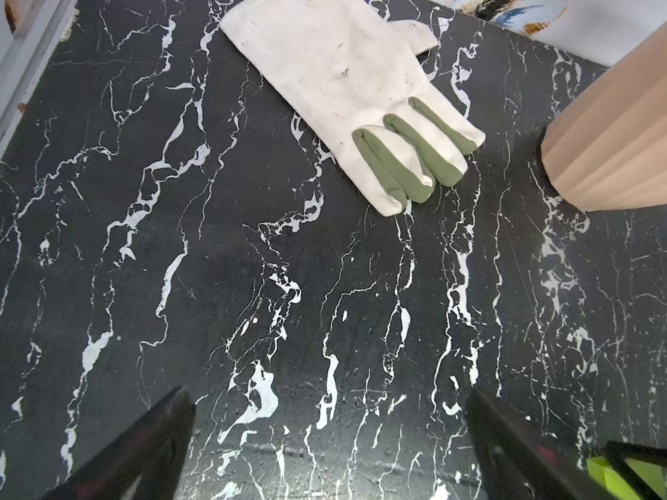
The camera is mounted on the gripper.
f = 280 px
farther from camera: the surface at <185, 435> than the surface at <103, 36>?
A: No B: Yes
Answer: A
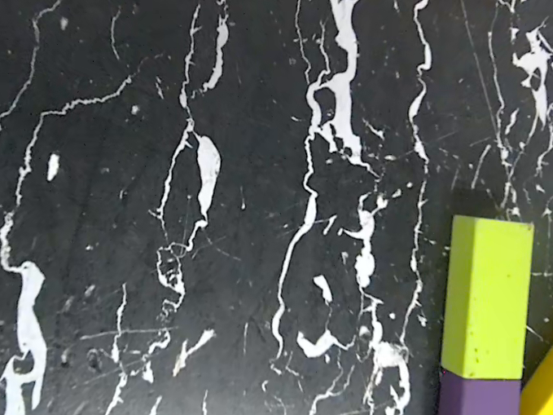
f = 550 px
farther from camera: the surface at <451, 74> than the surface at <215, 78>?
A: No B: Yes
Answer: B
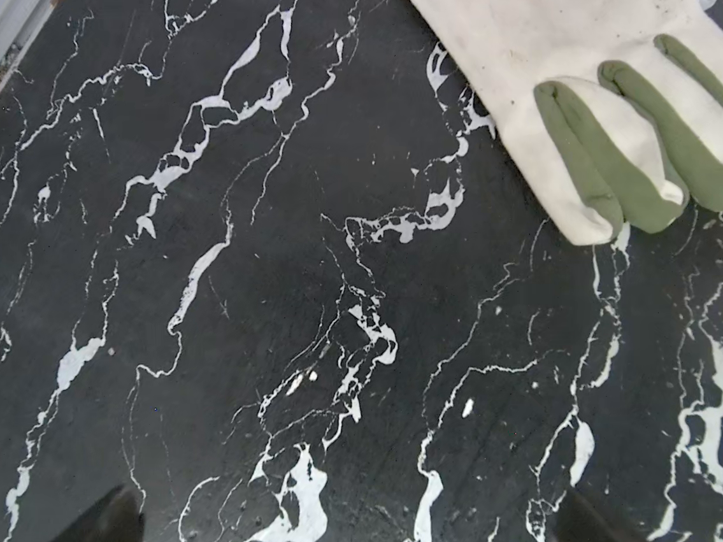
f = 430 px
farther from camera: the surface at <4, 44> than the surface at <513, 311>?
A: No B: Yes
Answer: B
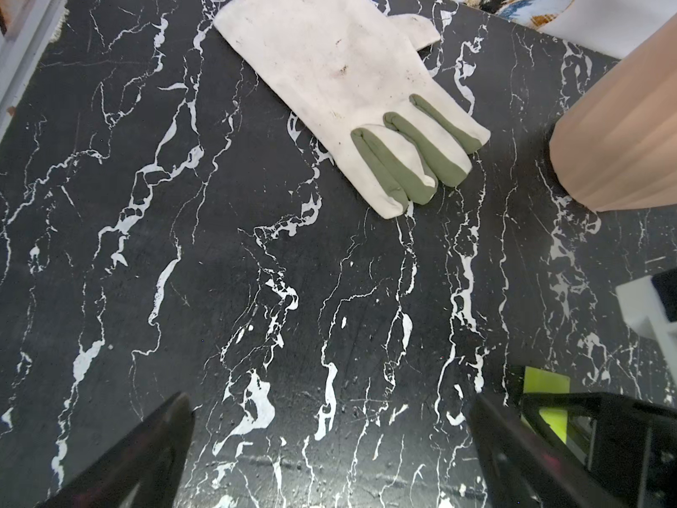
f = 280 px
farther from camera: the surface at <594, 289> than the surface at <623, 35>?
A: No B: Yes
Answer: A
